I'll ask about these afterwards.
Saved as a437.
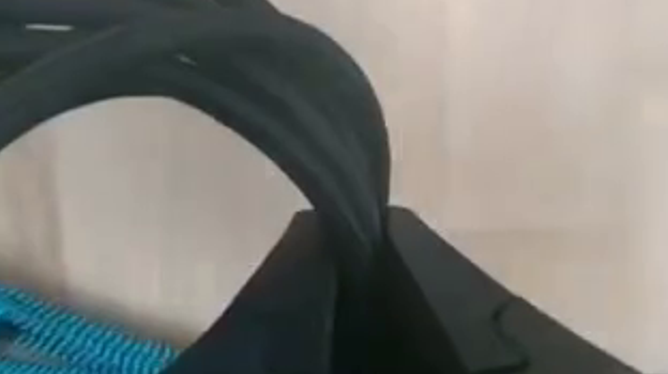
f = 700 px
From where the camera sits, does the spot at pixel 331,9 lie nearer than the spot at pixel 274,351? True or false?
False
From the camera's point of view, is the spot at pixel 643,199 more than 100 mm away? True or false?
True
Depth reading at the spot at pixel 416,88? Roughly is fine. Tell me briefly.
166 mm from the camera.
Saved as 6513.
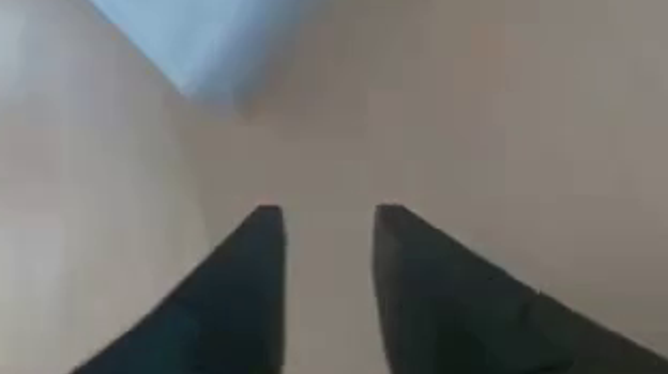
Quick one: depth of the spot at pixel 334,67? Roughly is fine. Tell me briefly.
167 mm or so.
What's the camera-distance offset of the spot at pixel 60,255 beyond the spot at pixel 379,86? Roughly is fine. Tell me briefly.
That's about 38 mm.
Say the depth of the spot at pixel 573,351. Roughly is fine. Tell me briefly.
About 67 mm from the camera.
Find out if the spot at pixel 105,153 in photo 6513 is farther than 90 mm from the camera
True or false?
True
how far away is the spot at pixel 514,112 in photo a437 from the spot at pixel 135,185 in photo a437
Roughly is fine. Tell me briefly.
It comes to 92 mm.
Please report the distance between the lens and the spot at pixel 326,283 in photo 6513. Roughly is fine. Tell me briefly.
It's roughly 157 mm from the lens.
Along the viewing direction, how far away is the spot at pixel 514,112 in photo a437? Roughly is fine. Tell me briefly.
Depth: 167 mm.
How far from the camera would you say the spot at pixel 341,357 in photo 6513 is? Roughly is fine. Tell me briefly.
That's 152 mm.
